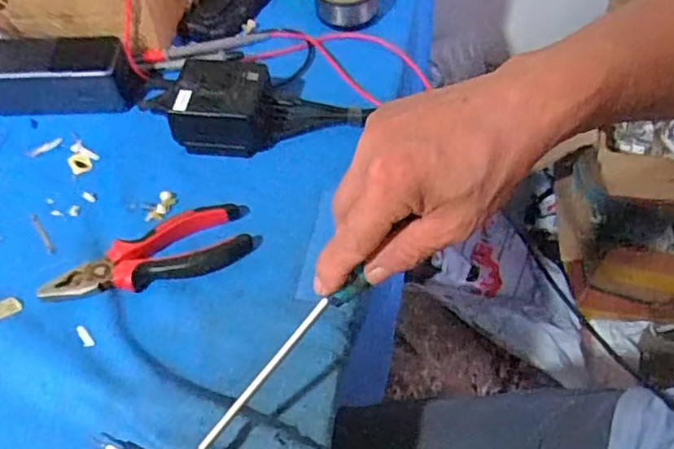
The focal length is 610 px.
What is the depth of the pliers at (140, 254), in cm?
47.1
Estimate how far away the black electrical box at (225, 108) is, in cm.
54.3
